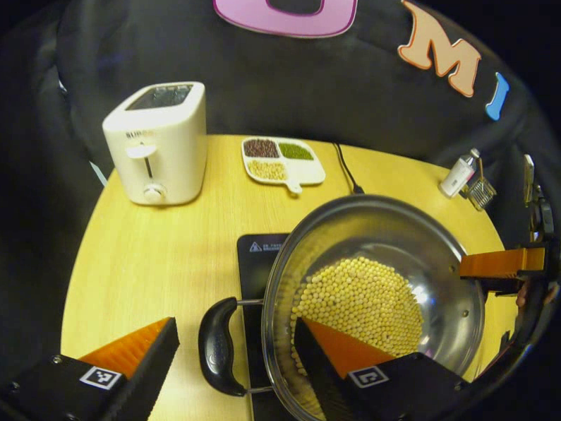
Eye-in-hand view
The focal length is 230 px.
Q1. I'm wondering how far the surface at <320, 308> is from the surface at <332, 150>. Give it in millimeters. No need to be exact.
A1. 433

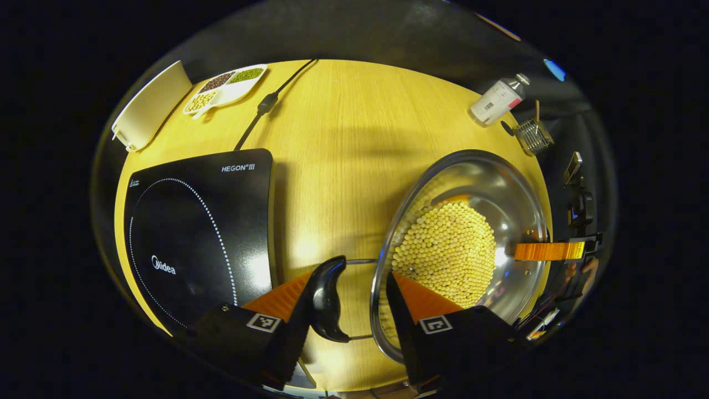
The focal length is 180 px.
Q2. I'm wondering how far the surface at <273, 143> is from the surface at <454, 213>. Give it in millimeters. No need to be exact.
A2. 235

